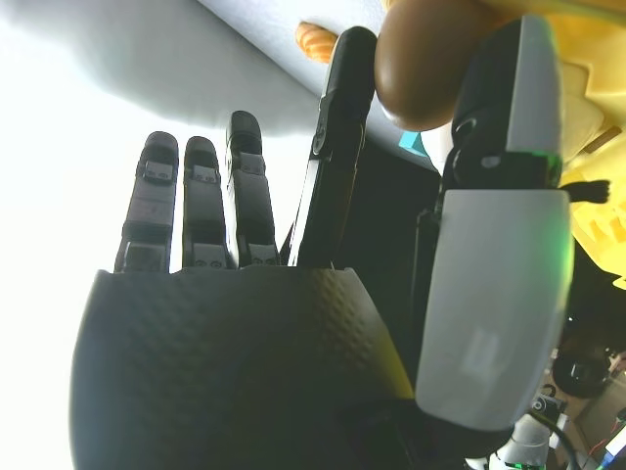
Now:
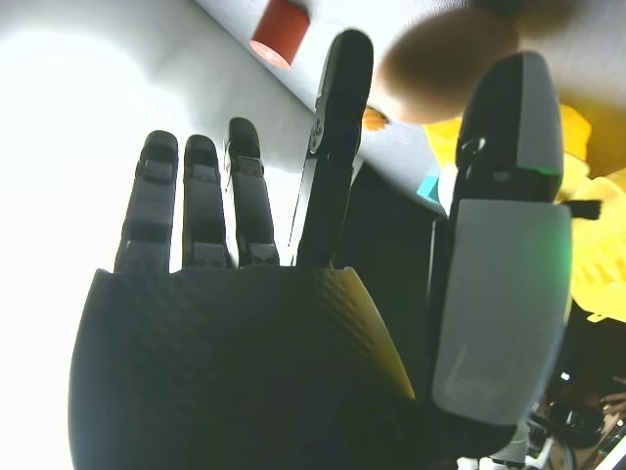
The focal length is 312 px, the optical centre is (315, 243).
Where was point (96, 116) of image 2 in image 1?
out of view
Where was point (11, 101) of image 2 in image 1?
out of view
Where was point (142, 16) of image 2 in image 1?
out of view
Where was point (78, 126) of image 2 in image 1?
out of view
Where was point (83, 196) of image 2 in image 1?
out of view
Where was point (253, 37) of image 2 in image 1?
out of view
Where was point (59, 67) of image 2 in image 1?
out of view
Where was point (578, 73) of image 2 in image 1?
out of view
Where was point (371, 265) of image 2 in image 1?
[358, 231]
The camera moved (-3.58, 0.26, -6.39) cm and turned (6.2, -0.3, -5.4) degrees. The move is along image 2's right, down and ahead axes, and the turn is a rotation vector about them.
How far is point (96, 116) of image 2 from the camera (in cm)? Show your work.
Match in image 1: out of view, so can't triangulate
Depth by eye ~ 27.3 cm
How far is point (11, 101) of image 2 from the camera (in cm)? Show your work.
Match in image 1: out of view, so can't triangulate
Depth by eye ~ 23.4 cm
